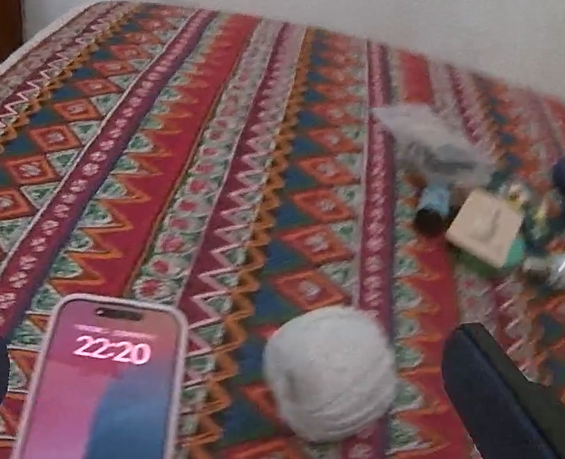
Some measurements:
Comparing point <35, 239> and point <297, 86>, the more distant object is point <297, 86>.
Of point <93, 69> and point <80, 333>, the shallower in depth is point <80, 333>.
The range from the camera to point <17, 317> is 26cm.
In this image, the depth of point <513, 56> is roughly 66cm.
From the viewpoint of this photo, point <115, 405> is 23cm away.
Measured point to point, point <297, 86> and point <93, 69> are 20cm apart.
